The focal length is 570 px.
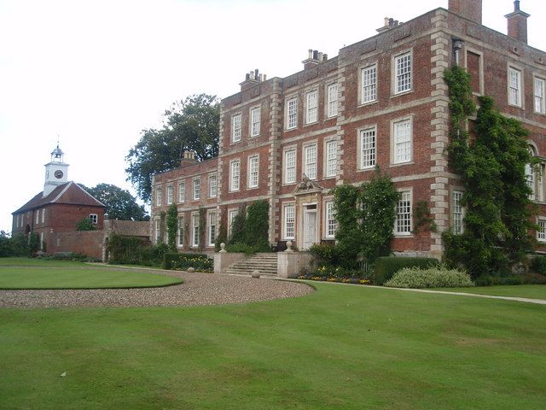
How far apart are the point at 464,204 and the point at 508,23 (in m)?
11.2

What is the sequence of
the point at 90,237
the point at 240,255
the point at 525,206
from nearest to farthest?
the point at 525,206, the point at 240,255, the point at 90,237

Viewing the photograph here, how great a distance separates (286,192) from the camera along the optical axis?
33656 millimetres

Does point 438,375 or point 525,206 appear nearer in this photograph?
point 438,375

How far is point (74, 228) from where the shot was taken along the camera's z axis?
6550 centimetres

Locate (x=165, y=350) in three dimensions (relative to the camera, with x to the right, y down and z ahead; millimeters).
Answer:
(-1553, 2110, 8305)

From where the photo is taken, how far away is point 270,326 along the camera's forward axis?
10.7 m

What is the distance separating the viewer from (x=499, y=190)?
24.8 metres

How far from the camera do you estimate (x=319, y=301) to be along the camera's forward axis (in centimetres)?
1481

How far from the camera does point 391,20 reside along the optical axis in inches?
1212

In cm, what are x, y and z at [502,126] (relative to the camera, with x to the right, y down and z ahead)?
(1017, -345, 2533)

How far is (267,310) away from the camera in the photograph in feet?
42.0

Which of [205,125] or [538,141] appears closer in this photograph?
[538,141]

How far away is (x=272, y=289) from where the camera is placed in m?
18.5

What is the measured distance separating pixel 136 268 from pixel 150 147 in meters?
29.8

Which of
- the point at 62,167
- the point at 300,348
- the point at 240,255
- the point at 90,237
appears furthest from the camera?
the point at 62,167

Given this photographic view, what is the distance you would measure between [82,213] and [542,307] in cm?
6022

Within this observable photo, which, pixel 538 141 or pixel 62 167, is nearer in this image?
pixel 538 141

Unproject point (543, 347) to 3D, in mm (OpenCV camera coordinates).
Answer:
(4461, 2347, 9461)

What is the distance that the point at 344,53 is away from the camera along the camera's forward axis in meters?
29.0

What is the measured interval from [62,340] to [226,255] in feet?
75.6

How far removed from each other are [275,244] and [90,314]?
22.6m

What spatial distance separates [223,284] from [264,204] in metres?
14.5
